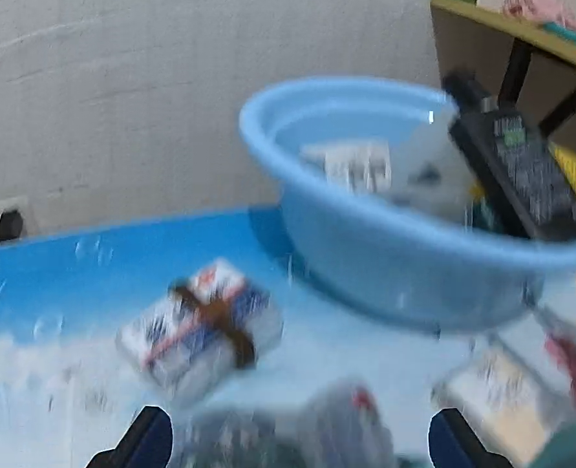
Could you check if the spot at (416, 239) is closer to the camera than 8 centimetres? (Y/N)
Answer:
N
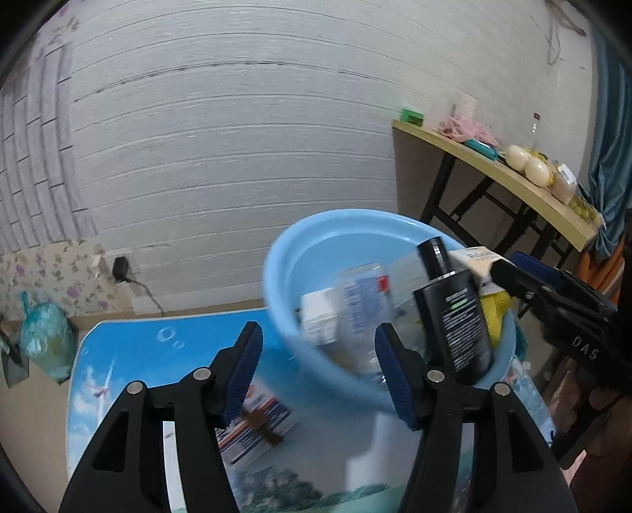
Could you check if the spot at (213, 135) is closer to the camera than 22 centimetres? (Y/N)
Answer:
N
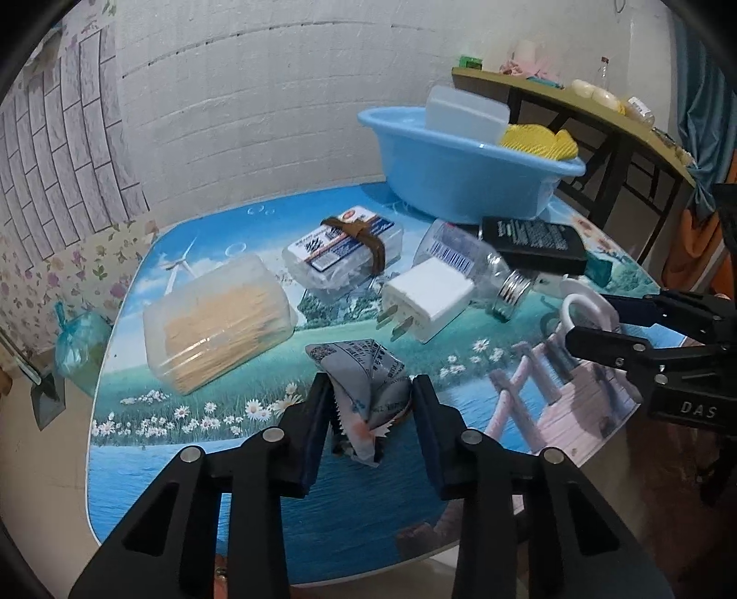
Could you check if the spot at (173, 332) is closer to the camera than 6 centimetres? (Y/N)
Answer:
N
